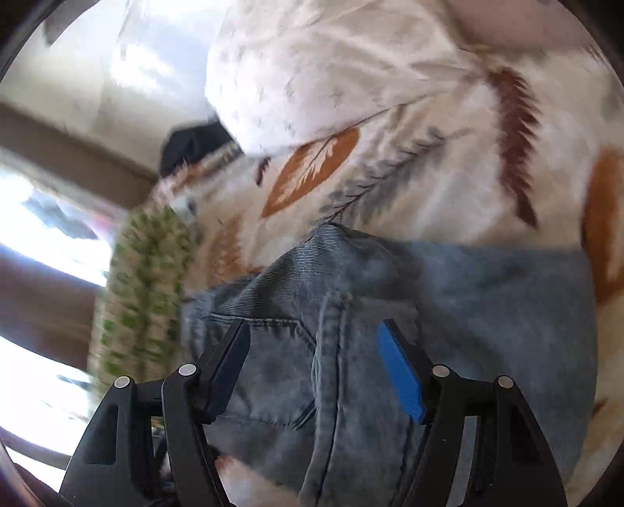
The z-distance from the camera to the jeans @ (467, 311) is 5 in.
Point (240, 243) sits 14 in from the camera.
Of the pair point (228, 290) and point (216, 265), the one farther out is point (216, 265).
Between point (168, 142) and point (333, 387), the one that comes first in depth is point (333, 387).
